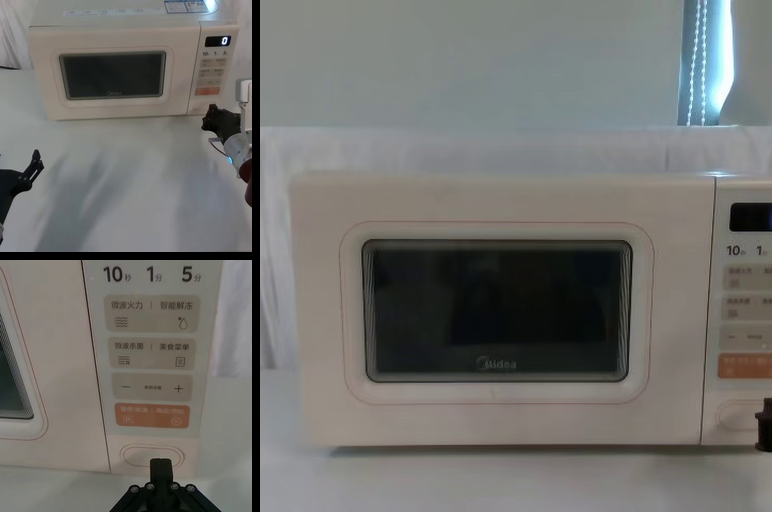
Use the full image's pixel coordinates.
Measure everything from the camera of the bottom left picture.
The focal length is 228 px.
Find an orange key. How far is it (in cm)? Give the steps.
Pixel: (152, 415)
Opposite edges: (115, 414), (189, 417)
Span in the image = √((189 − 115)² + (417 − 414)²) = 74 px
Actual span ≈ 5.8 cm
Depth = focal length × actual span ÷ span in the image = 228 × 5.8 ÷ 74 = 17.9 cm
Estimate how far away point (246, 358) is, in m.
0.467
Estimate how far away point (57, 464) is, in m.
0.221
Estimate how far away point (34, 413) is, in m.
0.191
